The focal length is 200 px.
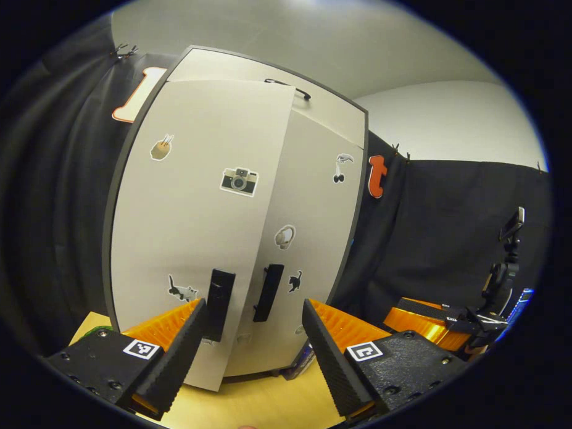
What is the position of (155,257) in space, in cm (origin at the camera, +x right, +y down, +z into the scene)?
(-16.3, 6.4, 20.6)

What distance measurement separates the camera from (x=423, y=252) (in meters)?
1.038

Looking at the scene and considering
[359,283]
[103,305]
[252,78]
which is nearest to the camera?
[252,78]

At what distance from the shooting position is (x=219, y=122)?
20.9cm

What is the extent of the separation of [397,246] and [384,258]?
0.374ft

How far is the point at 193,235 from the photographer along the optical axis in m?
0.210

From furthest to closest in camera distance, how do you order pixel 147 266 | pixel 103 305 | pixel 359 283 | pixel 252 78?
pixel 359 283
pixel 103 305
pixel 252 78
pixel 147 266

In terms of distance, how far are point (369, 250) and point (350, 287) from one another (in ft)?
0.844

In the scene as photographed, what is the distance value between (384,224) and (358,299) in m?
0.523

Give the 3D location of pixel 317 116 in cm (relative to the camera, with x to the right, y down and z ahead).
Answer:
(7.0, -22.2, 35.0)

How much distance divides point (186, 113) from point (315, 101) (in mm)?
267

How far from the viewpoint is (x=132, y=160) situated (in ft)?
0.657

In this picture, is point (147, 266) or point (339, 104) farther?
point (339, 104)

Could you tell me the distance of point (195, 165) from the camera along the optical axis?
0.208m

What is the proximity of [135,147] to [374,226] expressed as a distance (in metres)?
1.136

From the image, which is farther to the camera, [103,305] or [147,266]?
[103,305]

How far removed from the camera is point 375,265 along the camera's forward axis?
41.50 inches

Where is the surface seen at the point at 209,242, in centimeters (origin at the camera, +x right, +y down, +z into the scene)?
(-8.7, 3.8, 21.2)

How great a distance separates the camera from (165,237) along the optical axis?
20.7 centimetres

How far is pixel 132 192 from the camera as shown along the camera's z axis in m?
0.201

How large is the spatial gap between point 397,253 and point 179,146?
1215 mm

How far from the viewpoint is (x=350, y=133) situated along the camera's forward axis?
1.311 feet

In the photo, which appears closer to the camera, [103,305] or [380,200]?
[103,305]
